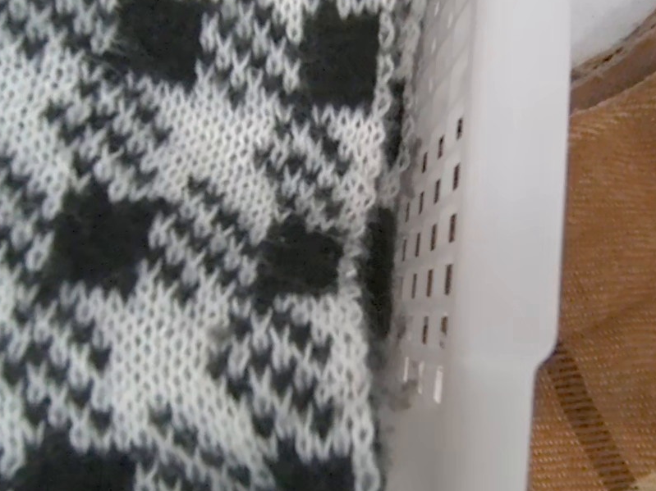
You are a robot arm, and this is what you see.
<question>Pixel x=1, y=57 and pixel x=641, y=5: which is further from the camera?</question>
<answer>That's pixel x=641, y=5.</answer>
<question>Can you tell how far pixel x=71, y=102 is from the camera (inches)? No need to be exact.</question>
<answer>It's 6 inches away.</answer>
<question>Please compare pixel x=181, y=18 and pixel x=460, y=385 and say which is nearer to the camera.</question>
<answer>Pixel x=460, y=385.</answer>
